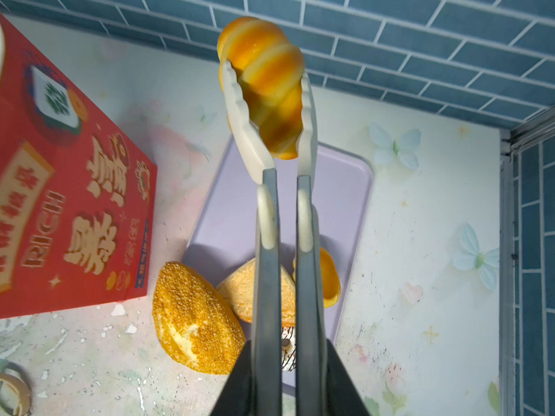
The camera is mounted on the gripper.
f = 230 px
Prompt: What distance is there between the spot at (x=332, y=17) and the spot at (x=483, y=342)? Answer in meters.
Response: I get 0.557 m.

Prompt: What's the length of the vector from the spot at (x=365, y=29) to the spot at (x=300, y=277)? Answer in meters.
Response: Best guess: 0.436 m.

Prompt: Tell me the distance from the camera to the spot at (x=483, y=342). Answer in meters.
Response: It's roughly 0.376 m from the lens.

